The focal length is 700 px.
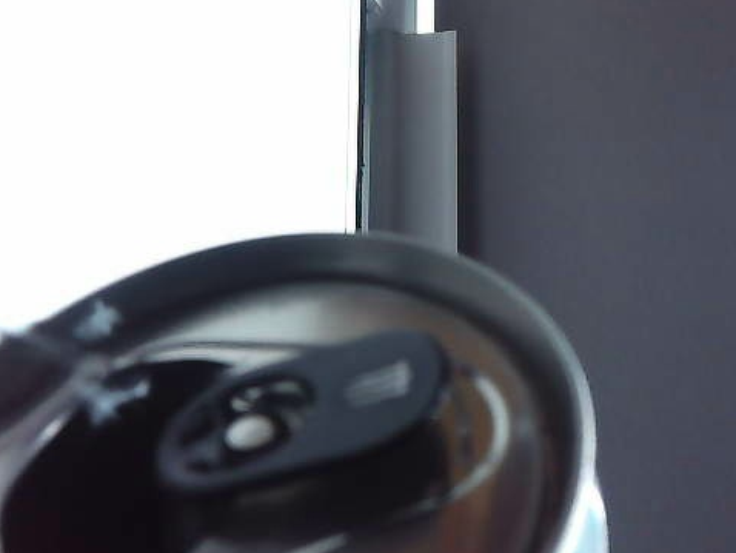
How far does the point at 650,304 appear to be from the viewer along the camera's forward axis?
1.710ft

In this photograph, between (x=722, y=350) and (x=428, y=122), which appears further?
(x=428, y=122)

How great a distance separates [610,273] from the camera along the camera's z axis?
535 mm

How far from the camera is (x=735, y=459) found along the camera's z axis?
0.49m

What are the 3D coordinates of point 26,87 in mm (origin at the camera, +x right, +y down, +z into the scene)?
(-117, -65, 247)

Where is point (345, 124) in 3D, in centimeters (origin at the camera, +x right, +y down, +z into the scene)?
(-1.6, -10.9, 49.9)

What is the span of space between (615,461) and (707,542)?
79 millimetres

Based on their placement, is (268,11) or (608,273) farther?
(608,273)

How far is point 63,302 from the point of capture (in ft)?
0.85

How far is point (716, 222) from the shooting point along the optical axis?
511 millimetres

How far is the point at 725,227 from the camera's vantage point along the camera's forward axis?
50.8 centimetres

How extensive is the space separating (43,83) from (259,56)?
0.520 feet

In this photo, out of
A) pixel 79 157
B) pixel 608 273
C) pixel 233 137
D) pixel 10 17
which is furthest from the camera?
pixel 608 273

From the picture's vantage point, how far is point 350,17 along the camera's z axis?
20.29 inches

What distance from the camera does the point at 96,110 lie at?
0.906 feet

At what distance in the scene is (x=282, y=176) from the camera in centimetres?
41.1

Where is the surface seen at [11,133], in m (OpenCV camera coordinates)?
(-0.118, -0.048, 0.241)

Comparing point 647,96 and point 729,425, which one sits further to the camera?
point 647,96

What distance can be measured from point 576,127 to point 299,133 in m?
0.25

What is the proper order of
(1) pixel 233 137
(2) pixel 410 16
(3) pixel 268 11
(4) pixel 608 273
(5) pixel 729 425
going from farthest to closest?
(2) pixel 410 16 → (4) pixel 608 273 → (5) pixel 729 425 → (3) pixel 268 11 → (1) pixel 233 137

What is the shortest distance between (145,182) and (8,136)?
67 millimetres

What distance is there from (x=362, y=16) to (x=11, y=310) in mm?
382

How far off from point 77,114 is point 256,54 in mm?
144
